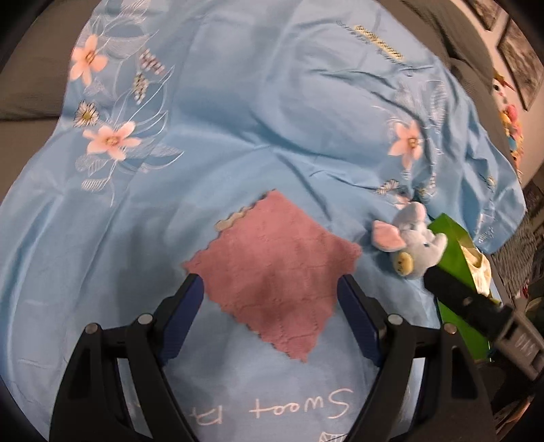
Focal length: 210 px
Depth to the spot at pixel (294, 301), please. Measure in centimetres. Close to 17.4 cm.
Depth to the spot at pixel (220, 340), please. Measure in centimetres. Close to 13.7 cm.
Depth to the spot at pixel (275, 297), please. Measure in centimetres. Close to 17.2 cm.
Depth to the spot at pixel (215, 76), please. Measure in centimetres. Close to 23.5 cm.
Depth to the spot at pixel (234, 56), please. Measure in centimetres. Close to 21.8 cm.
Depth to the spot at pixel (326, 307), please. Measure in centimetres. Close to 17.6 cm.
